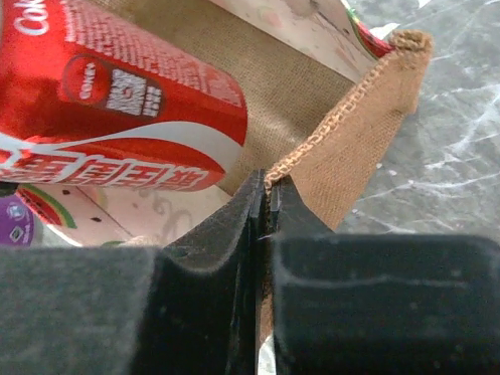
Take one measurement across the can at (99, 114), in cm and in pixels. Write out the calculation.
Real span ≈ 6.0 cm
Endpoints: (96, 185), (104, 11)
Apparent span = sqrt((104 - 96)^2 + (185 - 11)^2) = 174 px
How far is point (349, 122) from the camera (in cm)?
15.2
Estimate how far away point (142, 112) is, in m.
0.132
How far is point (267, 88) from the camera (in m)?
0.272
